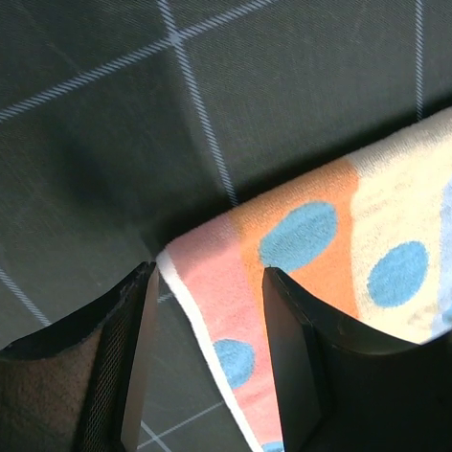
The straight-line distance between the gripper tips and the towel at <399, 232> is 12.7 centimetres.
